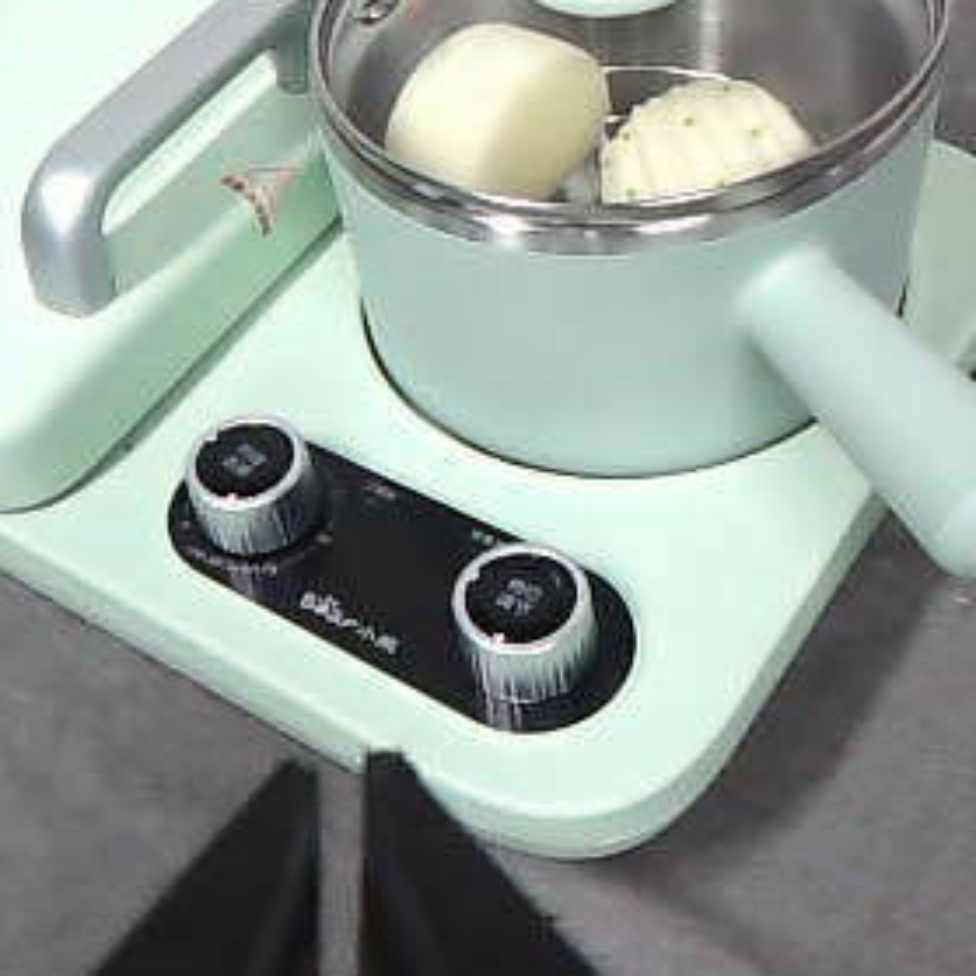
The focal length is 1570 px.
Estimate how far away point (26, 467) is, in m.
0.43
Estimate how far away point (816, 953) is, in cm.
37.7
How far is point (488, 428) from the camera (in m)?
0.42
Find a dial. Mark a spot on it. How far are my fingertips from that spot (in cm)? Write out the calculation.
Where the fingertips would meet: pixel (344, 811), depth: about 12.3 cm
Dial: pixel (253, 488), depth: about 40.6 cm
Ahead = object depth - fingertip depth = 40.6 - 12.3 = 28.3 cm
Right of the fingertips: about -2.1 cm
Down from the fingertips: about -1.5 cm
Straight-line distance = sqrt(ahead^2 + right^2 + down^2) = sqrt(28.3^2 + (-2.1)^2 + (-1.5)^2) = 28.4 cm
